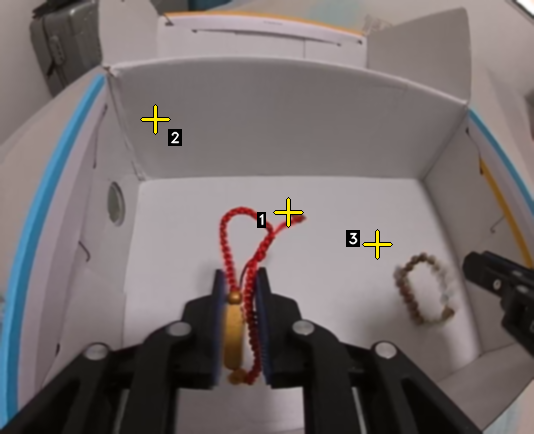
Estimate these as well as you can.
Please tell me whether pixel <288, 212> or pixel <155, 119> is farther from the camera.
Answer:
Pixel <288, 212>.
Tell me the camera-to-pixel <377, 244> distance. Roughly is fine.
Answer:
23 centimetres.
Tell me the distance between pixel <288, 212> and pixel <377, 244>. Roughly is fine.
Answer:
9 centimetres.
